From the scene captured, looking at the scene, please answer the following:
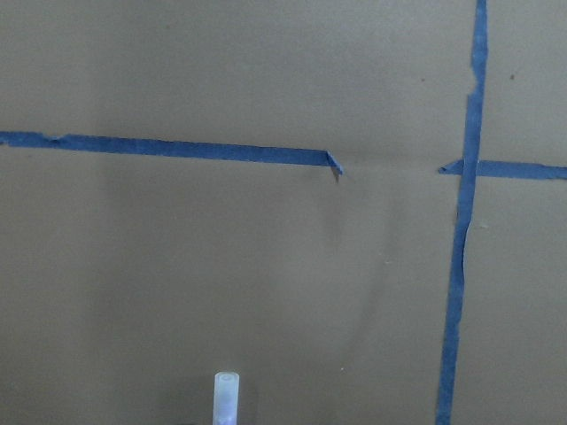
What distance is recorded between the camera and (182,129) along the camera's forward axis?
26.1 cm

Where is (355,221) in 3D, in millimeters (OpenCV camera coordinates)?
(46, 7, 265)

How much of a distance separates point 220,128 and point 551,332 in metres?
0.254

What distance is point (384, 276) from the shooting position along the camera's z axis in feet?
0.876

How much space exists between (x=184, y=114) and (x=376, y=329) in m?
0.187

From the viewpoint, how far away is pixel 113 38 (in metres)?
0.257

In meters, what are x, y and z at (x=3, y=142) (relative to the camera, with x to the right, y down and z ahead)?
(-0.181, -0.044, 0.262)

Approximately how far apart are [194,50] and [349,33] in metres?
0.098

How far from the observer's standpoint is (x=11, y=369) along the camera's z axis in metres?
0.274

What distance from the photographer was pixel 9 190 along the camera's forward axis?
0.265 meters

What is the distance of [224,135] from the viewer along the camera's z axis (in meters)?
0.261

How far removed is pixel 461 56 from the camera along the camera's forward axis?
0.256 m

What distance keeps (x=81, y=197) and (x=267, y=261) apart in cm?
12.7

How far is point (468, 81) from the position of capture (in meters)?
0.257

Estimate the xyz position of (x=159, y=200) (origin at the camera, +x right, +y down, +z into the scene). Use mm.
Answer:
(-81, -7, 265)

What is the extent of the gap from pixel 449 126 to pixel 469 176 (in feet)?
0.113

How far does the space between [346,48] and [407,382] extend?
0.724ft

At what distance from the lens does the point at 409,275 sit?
26.7 cm
